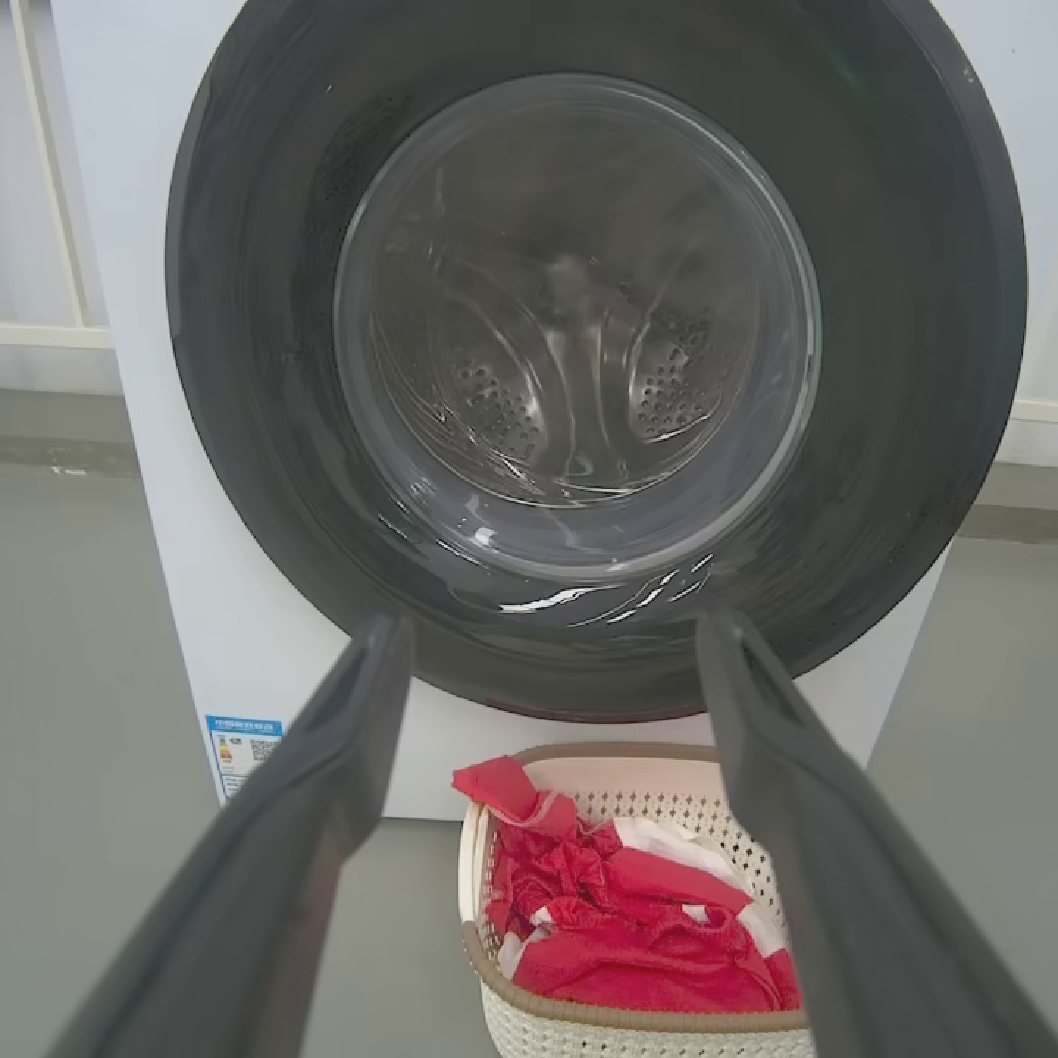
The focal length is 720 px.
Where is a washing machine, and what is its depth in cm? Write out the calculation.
Pixel: (570, 266)
Opposite edges: (128, 409), (1007, 409)
Span in the image = 1007 − 128 = 879 px
True span ≈ 55.7 cm
Distance = focal length × true span / span in the image = 720 × 55.7 / 879 = 45.6 cm
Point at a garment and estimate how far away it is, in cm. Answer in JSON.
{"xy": [629, 920], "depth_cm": 56.9}
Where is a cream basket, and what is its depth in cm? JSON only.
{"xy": [622, 781], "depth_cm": 63.2}
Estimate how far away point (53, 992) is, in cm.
54.8
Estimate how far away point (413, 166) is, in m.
0.423
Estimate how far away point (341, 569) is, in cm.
51.1
